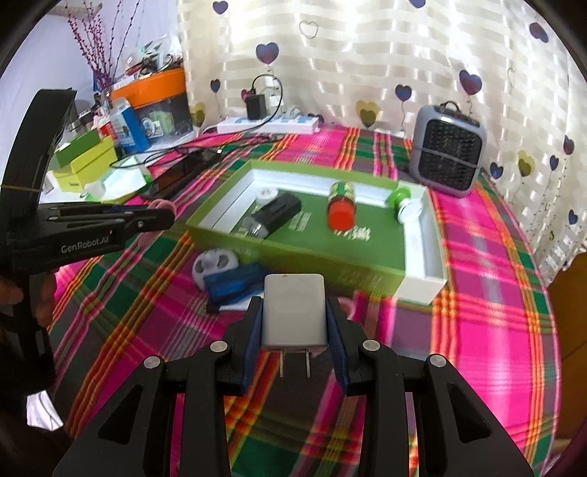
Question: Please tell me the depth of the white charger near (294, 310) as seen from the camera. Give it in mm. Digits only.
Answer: 107

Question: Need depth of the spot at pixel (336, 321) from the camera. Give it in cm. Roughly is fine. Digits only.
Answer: 9

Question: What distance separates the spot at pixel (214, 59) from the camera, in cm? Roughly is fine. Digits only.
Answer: 44

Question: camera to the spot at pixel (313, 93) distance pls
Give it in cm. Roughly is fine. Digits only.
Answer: 48

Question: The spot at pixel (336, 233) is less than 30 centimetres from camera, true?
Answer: yes

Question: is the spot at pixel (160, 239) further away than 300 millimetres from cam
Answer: no

